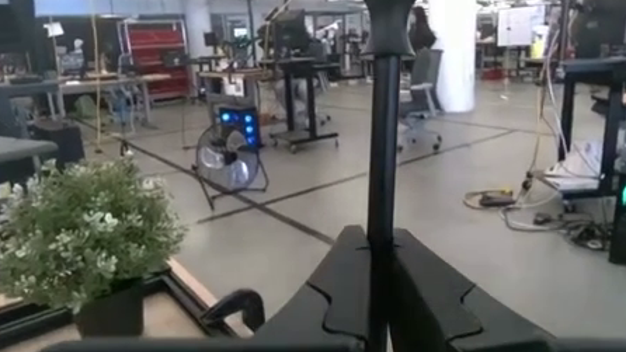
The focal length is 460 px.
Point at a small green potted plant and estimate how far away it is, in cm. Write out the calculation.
Pixel: (84, 234)
Endpoints: (50, 306), (126, 157)
Size in pixels = √((126 - 50)² + (306 - 157)²) = 167 px
Real size ≈ 16.5 cm
Distance = focal length · real size / size in pixels = 460 · 16.5 / 167 = 45.4 cm
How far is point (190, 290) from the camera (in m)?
0.598
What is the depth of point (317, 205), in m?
3.170
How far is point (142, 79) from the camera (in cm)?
511.1
